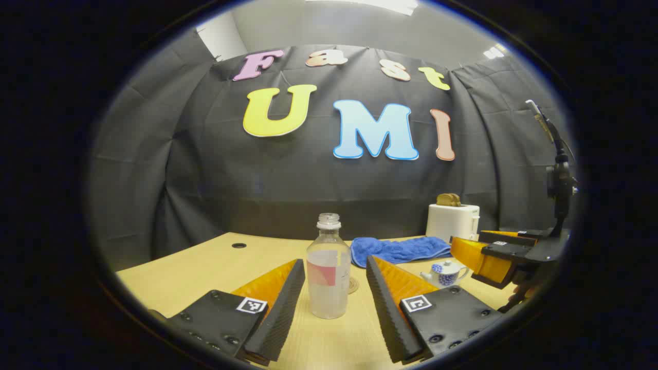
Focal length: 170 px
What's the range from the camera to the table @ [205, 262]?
Approx. 33.4 cm
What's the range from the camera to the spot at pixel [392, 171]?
Approx. 65.8 cm
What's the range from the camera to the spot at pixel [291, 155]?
Approx. 64.9 cm
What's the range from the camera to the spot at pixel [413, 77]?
Approx. 67.9 cm
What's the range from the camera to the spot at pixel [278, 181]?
Approx. 64.6 cm
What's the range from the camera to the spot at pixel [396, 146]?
Approx. 66.0 cm
